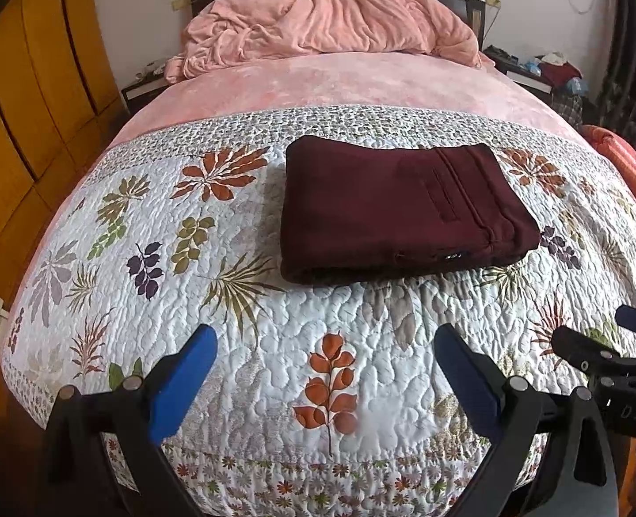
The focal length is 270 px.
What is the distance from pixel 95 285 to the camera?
0.998ft

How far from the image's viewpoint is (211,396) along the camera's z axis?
225 mm

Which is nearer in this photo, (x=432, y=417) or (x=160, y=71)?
(x=432, y=417)

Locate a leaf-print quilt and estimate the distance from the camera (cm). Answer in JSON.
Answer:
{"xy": [245, 317], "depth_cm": 27.4}

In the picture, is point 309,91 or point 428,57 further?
point 428,57

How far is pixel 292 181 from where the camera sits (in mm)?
316

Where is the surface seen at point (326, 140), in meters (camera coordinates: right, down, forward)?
(0.011, -0.168, 0.363)

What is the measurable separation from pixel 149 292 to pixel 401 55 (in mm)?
1315

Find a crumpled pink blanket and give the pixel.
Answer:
(324,17)

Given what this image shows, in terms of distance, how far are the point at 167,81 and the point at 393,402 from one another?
1.439 metres

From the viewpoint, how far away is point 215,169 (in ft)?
1.412

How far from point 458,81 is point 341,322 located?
0.954m

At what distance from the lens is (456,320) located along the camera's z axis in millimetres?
256

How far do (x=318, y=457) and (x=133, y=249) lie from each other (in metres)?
0.359

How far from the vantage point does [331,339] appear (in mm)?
258

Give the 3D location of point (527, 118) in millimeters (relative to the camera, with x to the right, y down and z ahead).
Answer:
(641, -432, 566)

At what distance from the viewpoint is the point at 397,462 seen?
6.95 inches

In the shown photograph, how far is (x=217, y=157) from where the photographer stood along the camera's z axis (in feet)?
1.481

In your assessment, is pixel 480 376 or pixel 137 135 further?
pixel 137 135
